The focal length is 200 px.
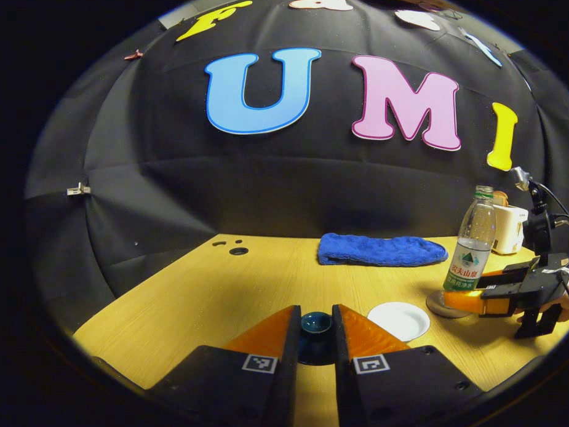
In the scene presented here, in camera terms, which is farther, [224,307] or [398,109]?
[398,109]

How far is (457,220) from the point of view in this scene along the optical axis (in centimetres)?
48.6

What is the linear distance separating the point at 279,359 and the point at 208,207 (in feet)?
2.010

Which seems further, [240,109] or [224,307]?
[240,109]

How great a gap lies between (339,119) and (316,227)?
1.181ft

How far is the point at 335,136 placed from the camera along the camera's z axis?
467 mm

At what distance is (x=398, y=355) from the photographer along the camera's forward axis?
0.054 meters

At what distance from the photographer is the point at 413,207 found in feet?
1.660

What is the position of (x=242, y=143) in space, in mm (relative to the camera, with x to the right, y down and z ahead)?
(-120, -214, 502)

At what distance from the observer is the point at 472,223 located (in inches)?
7.09

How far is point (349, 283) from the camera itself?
0.371 m

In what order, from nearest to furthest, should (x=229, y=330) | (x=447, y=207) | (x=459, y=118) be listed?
1. (x=229, y=330)
2. (x=459, y=118)
3. (x=447, y=207)

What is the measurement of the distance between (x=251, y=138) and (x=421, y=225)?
0.591 m

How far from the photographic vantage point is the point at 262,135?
0.487 meters

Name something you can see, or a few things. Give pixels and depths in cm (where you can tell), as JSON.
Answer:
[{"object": "white teacup", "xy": [399, 319]}, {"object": "coaster", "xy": [440, 303]}, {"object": "dark blue teacup lid", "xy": [315, 324], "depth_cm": 11.4}, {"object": "bottle", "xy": [470, 250], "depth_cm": 17.7}, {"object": "wooden table", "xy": [213, 292], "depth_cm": 33.9}, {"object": "blue towel", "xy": [380, 250], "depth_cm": 48.4}]

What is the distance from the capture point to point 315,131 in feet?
1.546

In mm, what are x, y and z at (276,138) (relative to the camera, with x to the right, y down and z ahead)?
(-27, -221, 491)

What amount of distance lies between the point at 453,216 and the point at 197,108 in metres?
0.881
